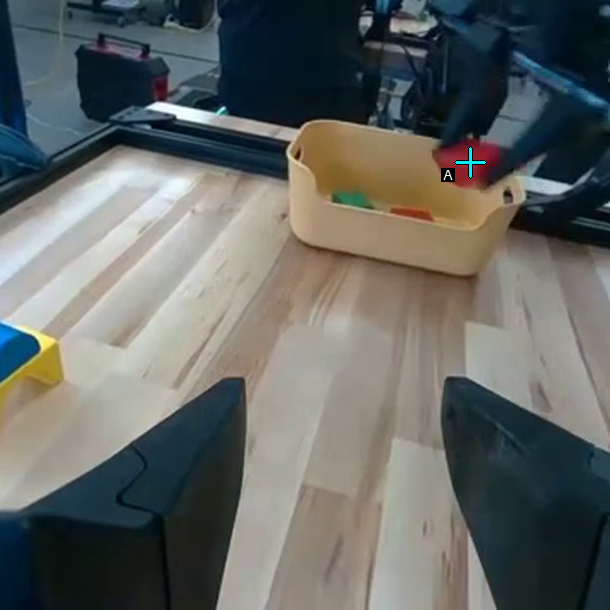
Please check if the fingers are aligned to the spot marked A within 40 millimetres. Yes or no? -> no
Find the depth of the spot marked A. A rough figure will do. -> 355 millimetres
